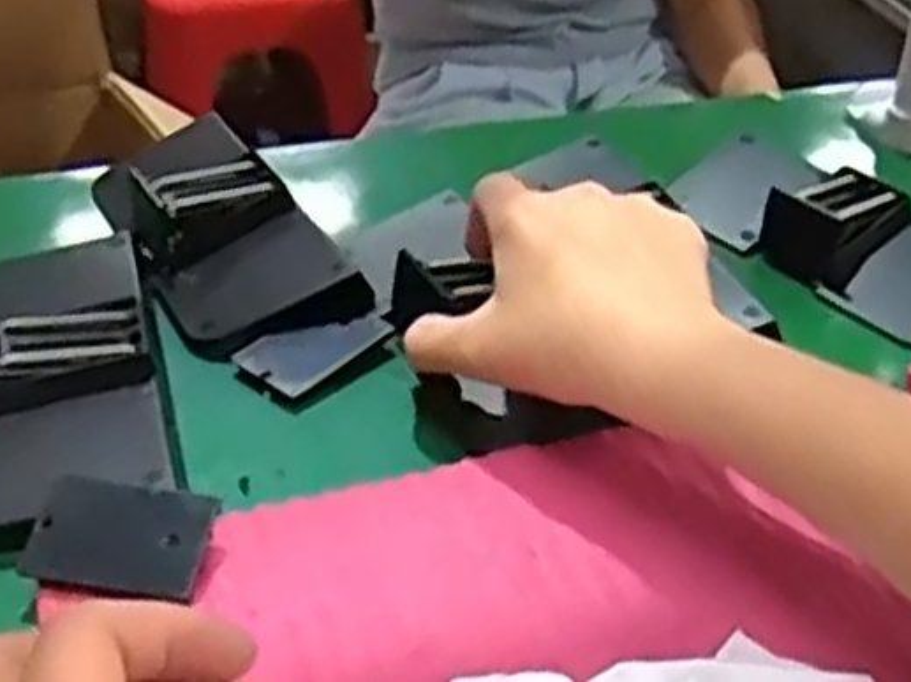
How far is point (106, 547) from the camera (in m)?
0.402
